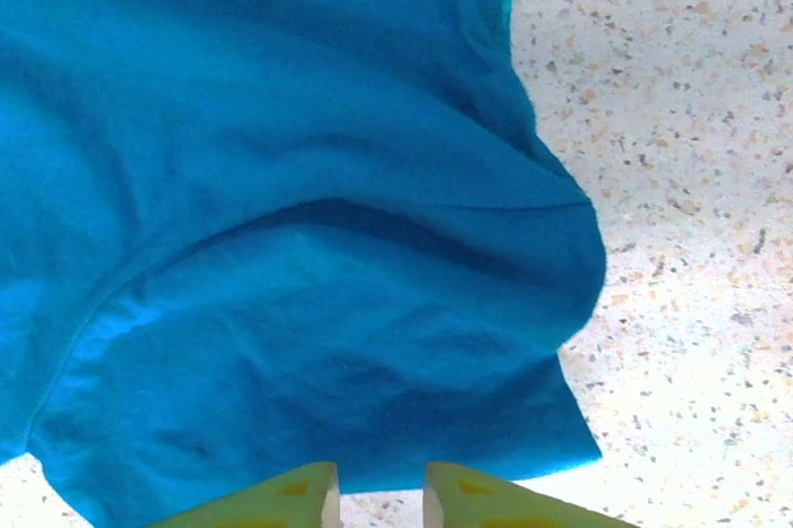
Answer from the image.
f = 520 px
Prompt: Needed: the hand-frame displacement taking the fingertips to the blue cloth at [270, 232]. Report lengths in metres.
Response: left: 0.032, then up: 0.022, then forward: 0.075

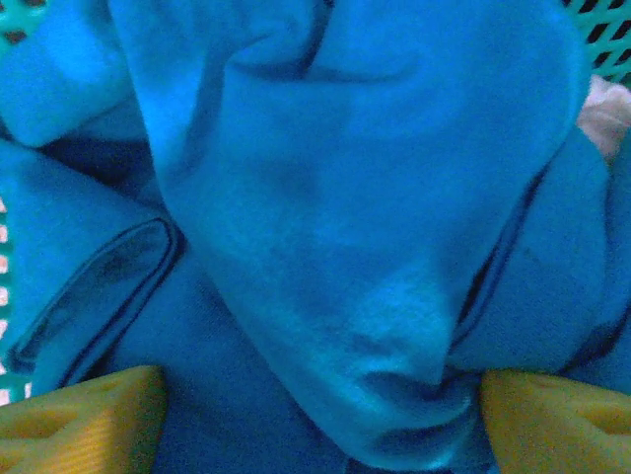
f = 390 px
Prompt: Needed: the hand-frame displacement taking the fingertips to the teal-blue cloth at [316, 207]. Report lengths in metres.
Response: left: 0.001, then up: 0.045, then forward: 0.001

